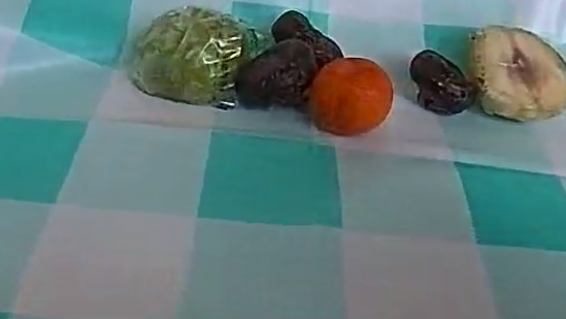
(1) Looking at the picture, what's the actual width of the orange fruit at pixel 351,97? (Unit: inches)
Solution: Approx. 1.5in.
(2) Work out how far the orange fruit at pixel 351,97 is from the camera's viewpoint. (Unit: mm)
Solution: Approx. 278mm.
